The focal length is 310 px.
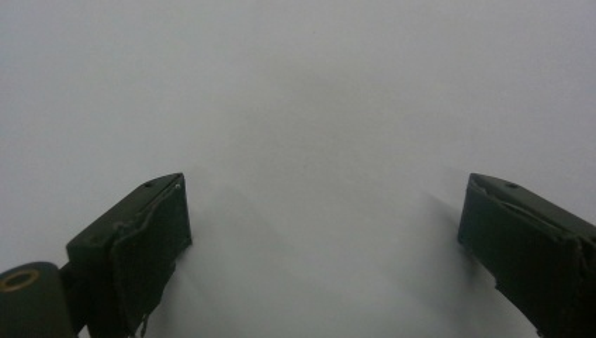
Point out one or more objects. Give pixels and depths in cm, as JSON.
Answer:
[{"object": "pale mat", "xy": [316, 106], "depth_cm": 13.4}]

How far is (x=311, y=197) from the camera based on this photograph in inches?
4.71

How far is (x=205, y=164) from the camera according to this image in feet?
0.410

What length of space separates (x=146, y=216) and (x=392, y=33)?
0.134 meters

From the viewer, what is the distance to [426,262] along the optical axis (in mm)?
109

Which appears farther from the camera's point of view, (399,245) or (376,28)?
(376,28)

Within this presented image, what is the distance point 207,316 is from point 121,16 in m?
0.147

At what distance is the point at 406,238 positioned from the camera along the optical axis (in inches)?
4.46

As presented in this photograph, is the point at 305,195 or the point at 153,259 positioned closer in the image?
the point at 153,259

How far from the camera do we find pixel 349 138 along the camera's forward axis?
0.129m

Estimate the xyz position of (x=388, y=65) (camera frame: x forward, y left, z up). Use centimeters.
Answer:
(13.7, -4.1, 4.6)

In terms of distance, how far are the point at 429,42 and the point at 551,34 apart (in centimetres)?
5.9

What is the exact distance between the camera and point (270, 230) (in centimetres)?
11.5

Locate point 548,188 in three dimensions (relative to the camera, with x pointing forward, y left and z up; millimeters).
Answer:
(118, -98, -8)

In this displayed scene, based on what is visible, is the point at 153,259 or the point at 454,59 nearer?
the point at 153,259

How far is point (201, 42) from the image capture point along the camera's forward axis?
146 millimetres

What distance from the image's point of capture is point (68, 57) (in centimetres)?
14.5
